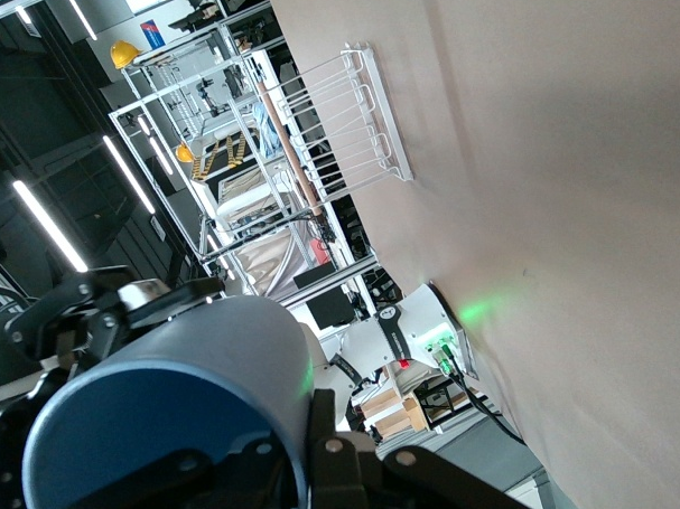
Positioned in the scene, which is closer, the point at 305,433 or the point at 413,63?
the point at 305,433

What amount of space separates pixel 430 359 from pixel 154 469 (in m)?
0.939

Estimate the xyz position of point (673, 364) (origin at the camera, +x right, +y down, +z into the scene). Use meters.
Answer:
(0.264, 0.087, 0.342)

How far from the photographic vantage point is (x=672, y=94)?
0.788 feet

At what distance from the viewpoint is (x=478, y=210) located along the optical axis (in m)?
0.570

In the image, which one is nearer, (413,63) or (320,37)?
(413,63)

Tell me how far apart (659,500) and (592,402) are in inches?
4.37

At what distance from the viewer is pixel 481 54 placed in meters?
0.396

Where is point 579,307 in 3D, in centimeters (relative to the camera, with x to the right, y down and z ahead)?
(24.2, 5.3, 43.6)

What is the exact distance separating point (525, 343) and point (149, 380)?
578 millimetres

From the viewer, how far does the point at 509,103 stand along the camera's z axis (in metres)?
0.391

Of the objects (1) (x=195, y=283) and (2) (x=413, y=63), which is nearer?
(1) (x=195, y=283)

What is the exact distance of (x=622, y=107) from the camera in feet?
0.906

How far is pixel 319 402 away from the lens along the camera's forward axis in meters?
0.147

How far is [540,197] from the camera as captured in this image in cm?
41.4

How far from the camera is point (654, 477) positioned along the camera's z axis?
0.452 metres

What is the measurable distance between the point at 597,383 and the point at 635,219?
9.66 inches
